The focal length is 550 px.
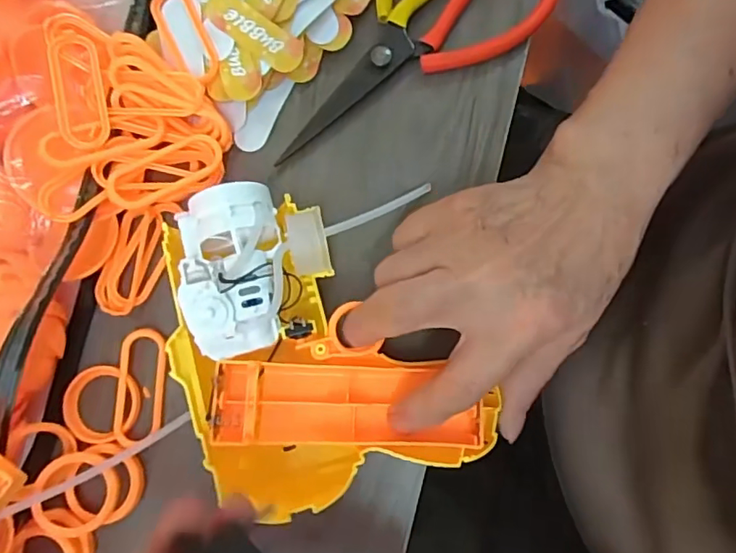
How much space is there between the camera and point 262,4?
261 mm

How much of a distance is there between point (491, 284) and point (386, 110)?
0.375 feet

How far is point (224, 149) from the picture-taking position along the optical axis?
27.1cm

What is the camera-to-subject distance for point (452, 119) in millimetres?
270

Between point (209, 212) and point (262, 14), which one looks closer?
point (209, 212)

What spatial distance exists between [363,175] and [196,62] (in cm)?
9.8

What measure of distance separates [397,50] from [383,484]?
21.0 centimetres

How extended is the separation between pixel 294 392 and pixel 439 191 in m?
0.116

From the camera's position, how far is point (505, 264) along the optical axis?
20.4 centimetres

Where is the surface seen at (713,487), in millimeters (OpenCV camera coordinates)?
(146, 89, 227)

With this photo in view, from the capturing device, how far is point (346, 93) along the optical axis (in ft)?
0.880

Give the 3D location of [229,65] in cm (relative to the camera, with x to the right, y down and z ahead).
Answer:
(-6.7, -10.2, 26.4)

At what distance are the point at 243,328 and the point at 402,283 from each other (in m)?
0.069

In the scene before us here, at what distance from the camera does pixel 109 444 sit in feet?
0.837

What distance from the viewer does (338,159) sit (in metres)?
0.269

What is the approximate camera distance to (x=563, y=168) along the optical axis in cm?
22.6

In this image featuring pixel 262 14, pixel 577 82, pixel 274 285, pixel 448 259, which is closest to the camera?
pixel 448 259

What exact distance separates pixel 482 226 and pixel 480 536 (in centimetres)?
27.2

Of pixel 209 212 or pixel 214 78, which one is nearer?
pixel 209 212

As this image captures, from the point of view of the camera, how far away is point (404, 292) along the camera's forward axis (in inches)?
8.21

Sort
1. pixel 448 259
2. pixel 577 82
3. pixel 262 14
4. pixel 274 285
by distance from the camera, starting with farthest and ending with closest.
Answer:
pixel 577 82, pixel 262 14, pixel 274 285, pixel 448 259

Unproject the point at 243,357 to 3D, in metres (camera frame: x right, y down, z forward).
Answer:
(-0.052, 0.034, 0.229)

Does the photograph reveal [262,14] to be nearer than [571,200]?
No
